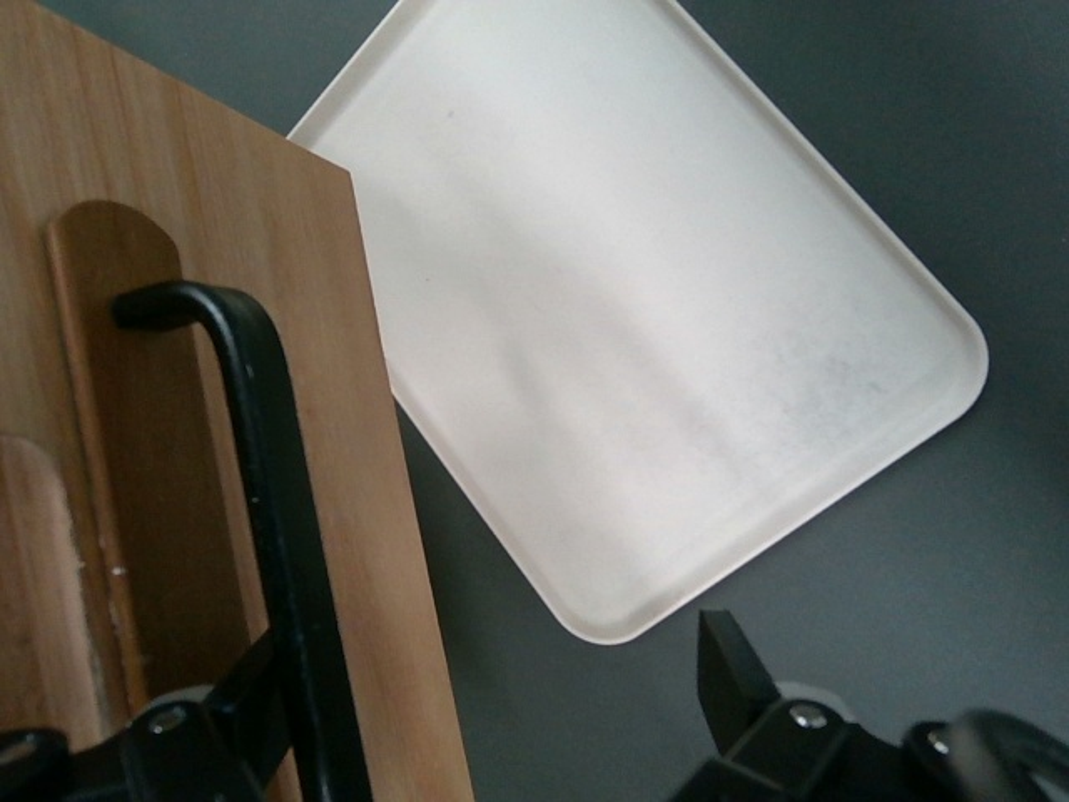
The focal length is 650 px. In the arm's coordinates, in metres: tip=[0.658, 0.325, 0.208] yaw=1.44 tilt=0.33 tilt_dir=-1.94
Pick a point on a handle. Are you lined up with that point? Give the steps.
Handle: at (268, 485)
Where the gripper would land: (651, 473)
Offset right in the picture: about -0.026 m
Offset up in the picture: about 0.040 m
Picture right, in the arm's axes = (cos(yaw), sin(yaw)) = (cos(1.44), sin(1.44)) = (0.130, 0.991)
Picture up, in the arm's axes = (-sin(yaw), cos(yaw)) = (-0.991, 0.130)
Move = offset right * picture right + offset up * picture up = -0.026 * (0.130, 0.991) + 0.040 * (-0.991, 0.130) = (-0.043, -0.021) m
Target = tip + move = (0.658, 0.325) + (-0.043, -0.021) = (0.615, 0.304) m
Length of the move = sqrt((-0.043)^2 + (-0.021)^2) = 0.048 m
Lined up (within 0.02 m)? 0.048 >= 0.02, so no
